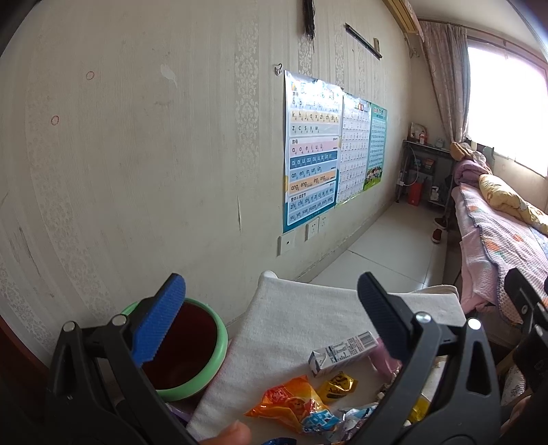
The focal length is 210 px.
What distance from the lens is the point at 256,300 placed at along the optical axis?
44.0cm

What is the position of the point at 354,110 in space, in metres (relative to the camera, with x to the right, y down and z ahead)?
(0.420, -0.539, 0.932)

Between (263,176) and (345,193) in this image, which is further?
(345,193)

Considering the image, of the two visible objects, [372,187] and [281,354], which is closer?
[281,354]

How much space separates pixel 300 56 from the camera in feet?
1.889

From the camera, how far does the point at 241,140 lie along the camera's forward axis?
0.548 metres

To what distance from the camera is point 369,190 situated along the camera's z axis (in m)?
1.404

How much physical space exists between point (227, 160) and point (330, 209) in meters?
0.653

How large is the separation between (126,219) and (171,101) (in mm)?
279

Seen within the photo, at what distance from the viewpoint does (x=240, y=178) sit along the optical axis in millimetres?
589

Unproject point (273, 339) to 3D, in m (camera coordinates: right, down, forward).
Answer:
(0.001, 0.233, 0.348)

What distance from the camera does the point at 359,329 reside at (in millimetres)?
356

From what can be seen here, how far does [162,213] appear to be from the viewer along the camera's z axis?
1.487ft

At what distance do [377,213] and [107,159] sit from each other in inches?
75.64

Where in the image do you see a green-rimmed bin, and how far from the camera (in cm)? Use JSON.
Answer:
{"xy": [192, 348], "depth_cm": 42.6}

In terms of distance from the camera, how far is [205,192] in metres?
0.523

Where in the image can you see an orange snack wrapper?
[291, 403]

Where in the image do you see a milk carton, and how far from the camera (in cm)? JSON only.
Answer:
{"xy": [342, 352], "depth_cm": 26.7}

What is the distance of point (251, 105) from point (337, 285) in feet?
3.203

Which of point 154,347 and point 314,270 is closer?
point 154,347
